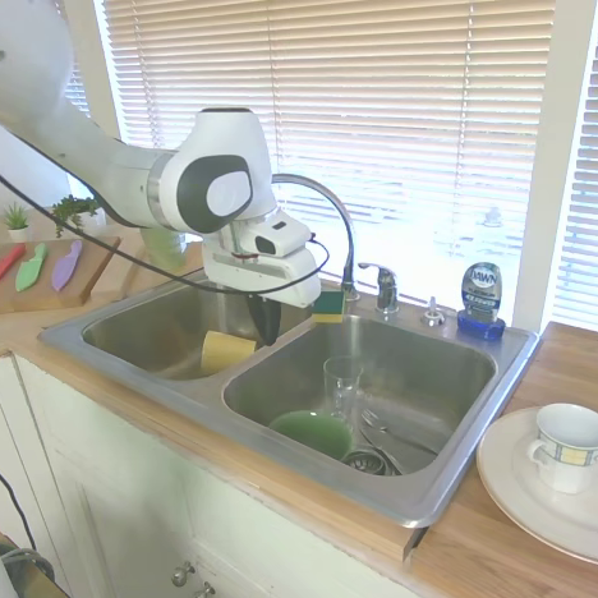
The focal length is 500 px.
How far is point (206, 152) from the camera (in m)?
0.556
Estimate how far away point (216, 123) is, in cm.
57.5
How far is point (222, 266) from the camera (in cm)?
73.8
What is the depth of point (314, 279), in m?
0.671
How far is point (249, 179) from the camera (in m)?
0.589
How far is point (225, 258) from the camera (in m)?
0.730
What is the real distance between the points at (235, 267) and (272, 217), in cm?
10.6
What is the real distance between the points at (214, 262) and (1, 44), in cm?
42.0
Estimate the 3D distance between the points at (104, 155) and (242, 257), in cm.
20.5
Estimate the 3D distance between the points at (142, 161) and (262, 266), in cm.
20.1
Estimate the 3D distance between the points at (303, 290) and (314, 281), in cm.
2.5
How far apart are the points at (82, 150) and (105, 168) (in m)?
0.036
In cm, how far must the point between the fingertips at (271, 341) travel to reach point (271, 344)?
1.3
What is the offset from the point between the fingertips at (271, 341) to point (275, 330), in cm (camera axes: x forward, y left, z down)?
-1.9, -0.8, -1.9
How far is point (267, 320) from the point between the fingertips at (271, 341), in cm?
5.4
